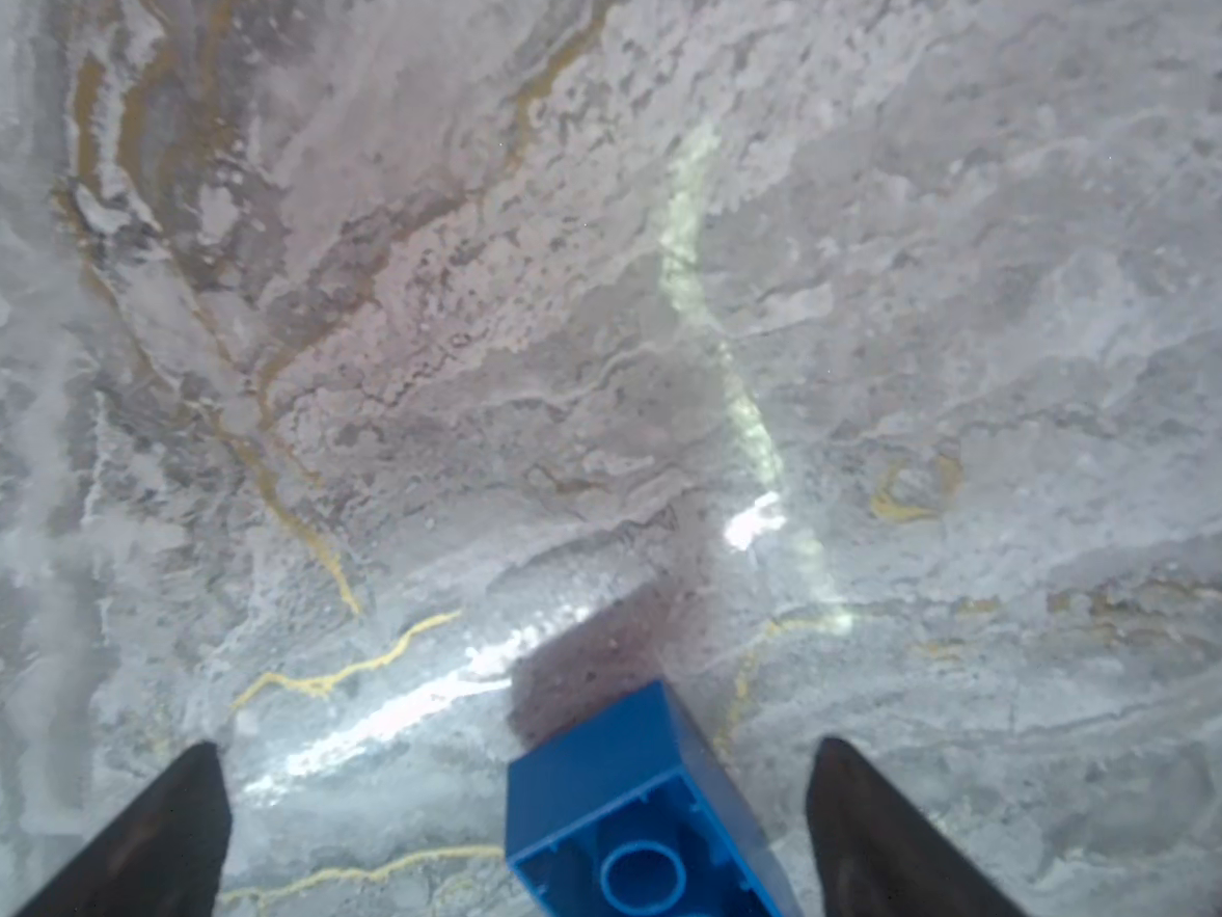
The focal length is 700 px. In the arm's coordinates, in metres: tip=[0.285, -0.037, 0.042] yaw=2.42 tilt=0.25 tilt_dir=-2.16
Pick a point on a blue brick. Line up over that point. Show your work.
Blue brick: pixel (653, 852)
Where the gripper would land: (509, 643)
Gap right in the image ≈ 0.024 m
Gap up in the image ≈ -0.026 m
Image right, in the arm's axes = (cos(yaw), sin(yaw)) = (cos(2.42), sin(2.42)) = (-0.751, 0.661)
Image up, in the arm's axes = (-sin(yaw), cos(yaw)) = (-0.661, -0.751)
Move = gap right * image right + gap up * image up = 0.024 * (-0.751, 0.661) + (-0.026) * (-0.661, -0.751) = (-0.001, 0.035) m
Target = tip + move = (0.285, -0.037) + (-0.001, 0.035) = (0.284, -0.002) m
Distance to move = sqrt((-0.001)^2 + 0.035^2) = 0.035 m
Lined up already (within 0.02 m)? 0.035 >= 0.02, so no
